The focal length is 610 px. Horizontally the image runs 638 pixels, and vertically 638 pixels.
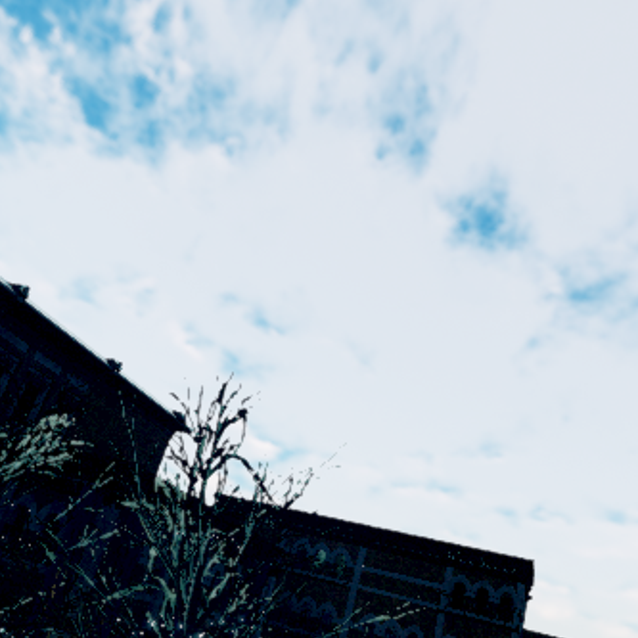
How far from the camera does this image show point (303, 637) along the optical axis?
86.7ft

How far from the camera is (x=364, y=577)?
27.0m

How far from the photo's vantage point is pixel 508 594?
82.5 ft

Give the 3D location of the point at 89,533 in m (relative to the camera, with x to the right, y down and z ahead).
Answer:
(-5.10, 4.81, 13.05)

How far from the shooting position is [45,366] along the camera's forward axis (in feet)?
66.4

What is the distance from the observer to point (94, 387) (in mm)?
22478

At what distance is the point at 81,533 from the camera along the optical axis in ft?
42.1

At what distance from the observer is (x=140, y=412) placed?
2485 cm

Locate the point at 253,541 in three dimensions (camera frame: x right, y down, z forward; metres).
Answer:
(-2.26, 7.73, 20.34)

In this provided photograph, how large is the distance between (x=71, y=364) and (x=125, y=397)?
3148 millimetres

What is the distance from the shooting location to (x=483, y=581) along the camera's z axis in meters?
25.5

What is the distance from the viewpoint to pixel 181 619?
7.20 metres

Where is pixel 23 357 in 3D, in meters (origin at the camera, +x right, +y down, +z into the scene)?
(-9.51, 1.35, 19.46)
